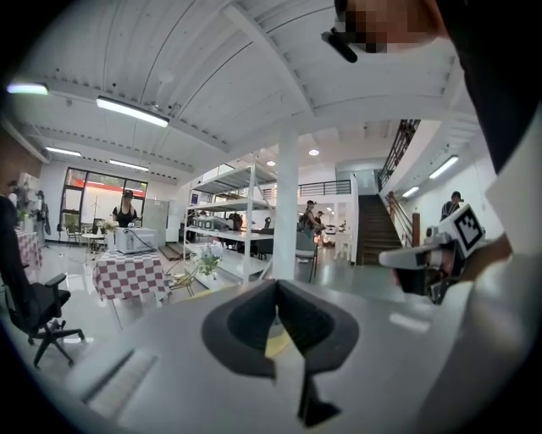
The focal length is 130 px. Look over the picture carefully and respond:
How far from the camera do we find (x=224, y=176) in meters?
1.771

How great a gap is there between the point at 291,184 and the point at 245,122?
143.7 centimetres

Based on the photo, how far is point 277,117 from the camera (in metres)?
1.783

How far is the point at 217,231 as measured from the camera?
1.821 meters

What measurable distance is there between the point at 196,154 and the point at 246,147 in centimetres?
168.5

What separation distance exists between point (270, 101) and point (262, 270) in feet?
7.748

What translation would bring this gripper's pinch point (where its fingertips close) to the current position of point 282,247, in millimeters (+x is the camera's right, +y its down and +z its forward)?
(102, 354, 1491)

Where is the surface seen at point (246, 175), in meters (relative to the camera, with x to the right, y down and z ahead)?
(-0.383, -0.573, 1.748)

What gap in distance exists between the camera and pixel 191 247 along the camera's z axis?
2.325 meters

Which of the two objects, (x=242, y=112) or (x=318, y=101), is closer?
(x=318, y=101)

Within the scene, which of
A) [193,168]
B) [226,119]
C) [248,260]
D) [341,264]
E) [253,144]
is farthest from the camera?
[193,168]

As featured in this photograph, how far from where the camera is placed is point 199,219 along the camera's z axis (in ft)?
7.362

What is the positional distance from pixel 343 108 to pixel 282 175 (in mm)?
1311

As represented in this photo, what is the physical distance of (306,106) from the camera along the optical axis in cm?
131.7

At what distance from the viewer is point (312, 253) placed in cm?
189.7

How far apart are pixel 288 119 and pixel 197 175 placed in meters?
3.138

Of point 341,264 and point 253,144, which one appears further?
point 341,264

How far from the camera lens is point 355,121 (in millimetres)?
1320

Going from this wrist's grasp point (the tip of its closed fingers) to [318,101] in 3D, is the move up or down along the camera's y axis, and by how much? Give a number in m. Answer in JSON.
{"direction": "up", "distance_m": 1.674}

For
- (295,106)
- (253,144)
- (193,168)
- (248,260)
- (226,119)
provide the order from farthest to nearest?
(193,168) > (253,144) > (226,119) > (295,106) > (248,260)

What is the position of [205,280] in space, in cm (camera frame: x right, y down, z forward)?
(-117.8, 111.9, 190.7)

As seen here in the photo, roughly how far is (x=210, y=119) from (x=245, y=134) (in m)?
0.718

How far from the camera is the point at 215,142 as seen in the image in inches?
90.96

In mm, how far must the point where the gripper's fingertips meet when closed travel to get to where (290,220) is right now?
1547

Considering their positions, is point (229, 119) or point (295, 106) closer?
point (295, 106)

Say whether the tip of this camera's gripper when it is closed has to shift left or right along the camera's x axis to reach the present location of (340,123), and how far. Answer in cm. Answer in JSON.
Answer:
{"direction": "right", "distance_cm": 92.3}

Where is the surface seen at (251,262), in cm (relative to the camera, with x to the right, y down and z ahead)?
(-32.5, 68.8, 182.0)
